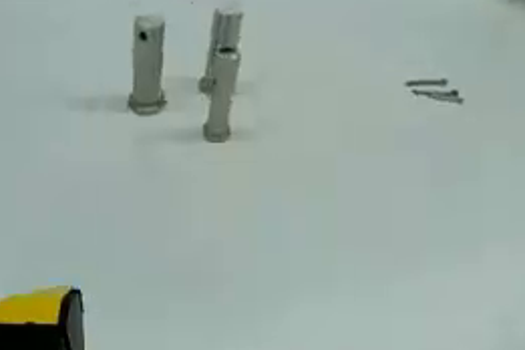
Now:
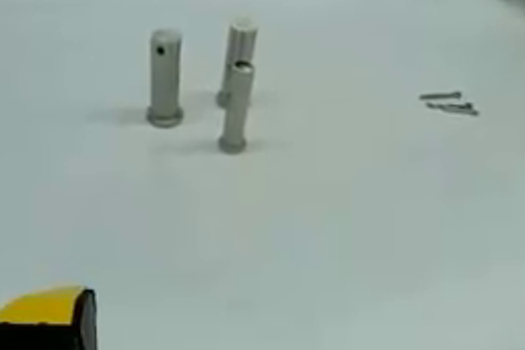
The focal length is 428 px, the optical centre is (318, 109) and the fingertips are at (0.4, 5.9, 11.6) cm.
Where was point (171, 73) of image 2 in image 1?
[154, 59]
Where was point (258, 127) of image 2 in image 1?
[243, 115]
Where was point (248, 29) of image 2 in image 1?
[233, 13]
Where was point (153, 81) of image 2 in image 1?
[136, 67]
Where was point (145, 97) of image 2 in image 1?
[128, 84]
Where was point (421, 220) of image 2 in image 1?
[404, 207]
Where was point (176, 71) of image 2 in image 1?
[158, 57]
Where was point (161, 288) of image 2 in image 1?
[144, 279]
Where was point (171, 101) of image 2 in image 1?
[154, 88]
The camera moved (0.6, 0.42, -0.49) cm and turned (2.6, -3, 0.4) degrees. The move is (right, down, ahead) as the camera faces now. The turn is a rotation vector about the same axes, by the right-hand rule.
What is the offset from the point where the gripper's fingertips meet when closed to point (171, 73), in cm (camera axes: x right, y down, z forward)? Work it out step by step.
In image 1: (154, 59)
Lens distortion: too large to triangulate
Depth ≈ 26.1 cm
Right of the camera ≈ -9.4 cm
Down from the camera ≈ -2.3 cm
From the fingertips = (right, down, depth) - fingertips = (-9.4, -2.3, 26.1) - (0.4, 5.9, 11.6) = (-9.8, -8.2, 14.5) cm
Between the fingers? no
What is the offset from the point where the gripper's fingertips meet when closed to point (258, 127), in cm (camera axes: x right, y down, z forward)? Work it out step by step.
In image 1: (243, 115)
Lens distortion: small
Without the rotation = (243, 115) rotated by (-2.6, 3, -0.4) degrees = (266, 135)
Parallax in x = 266 - 258 = 8 px, too small to triangulate
Depth ≈ 30.3 cm
Right of the camera = (x - centre x) × depth / focal length = (258 - 318) × 30.3 / 428 = -4.2 cm
Down from the camera = (y - centre y) × depth / focal length = (127 - 109) × 30.3 / 428 = 1.3 cm
From the fingertips = (right, down, depth) - fingertips = (-4.2, 1.3, 30.3) - (0.4, 5.9, 11.6) = (-4.6, -4.6, 18.7) cm
Between the fingers? no
